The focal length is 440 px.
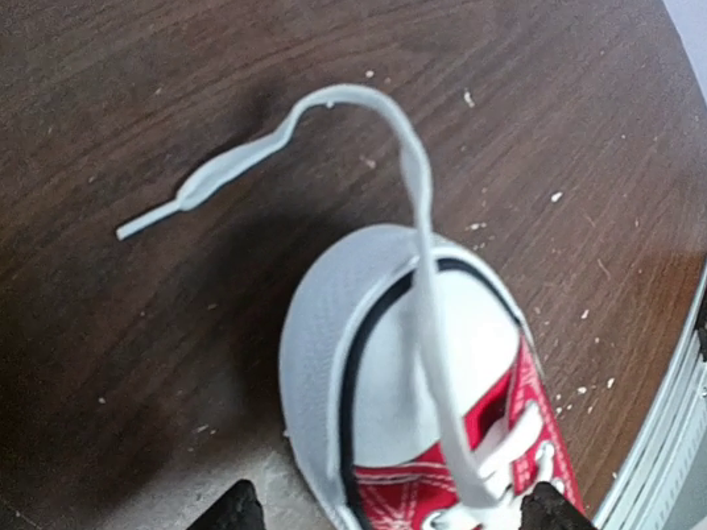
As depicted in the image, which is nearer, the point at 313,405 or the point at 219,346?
the point at 313,405

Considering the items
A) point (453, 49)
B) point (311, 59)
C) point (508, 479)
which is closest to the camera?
point (508, 479)

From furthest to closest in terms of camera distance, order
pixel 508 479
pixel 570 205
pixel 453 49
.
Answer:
pixel 570 205, pixel 453 49, pixel 508 479

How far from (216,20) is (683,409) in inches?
16.03

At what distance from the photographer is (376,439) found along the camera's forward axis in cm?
9.9

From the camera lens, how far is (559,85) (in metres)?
0.212

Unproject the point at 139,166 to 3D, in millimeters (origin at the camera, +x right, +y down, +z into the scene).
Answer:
(-61, -28, 115)

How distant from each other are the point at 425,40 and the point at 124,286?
0.478 ft

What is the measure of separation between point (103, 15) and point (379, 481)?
0.155 m

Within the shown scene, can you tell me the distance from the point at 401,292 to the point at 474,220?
85mm

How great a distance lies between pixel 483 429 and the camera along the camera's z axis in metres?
0.116

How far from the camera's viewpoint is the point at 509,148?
187 mm

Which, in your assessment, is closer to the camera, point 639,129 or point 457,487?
point 457,487

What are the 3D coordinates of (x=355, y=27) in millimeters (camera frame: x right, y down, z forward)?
(-1, -89, 151)

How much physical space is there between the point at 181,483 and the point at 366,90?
0.141 m

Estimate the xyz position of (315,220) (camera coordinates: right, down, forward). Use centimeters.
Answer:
(-1.2, -1.4, 14.1)

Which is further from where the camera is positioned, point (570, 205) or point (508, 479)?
point (570, 205)

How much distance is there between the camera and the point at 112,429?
4.21 inches

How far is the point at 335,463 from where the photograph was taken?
0.331 feet

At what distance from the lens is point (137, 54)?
0.114 meters

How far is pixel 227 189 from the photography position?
0.127 m

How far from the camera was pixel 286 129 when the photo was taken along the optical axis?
13.5 cm

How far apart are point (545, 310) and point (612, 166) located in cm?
11.4
